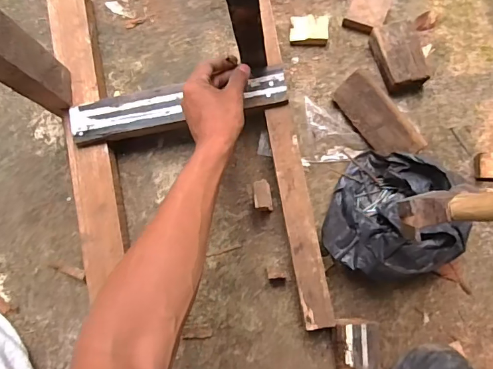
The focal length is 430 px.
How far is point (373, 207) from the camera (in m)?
0.548
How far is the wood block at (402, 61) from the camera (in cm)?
64.9
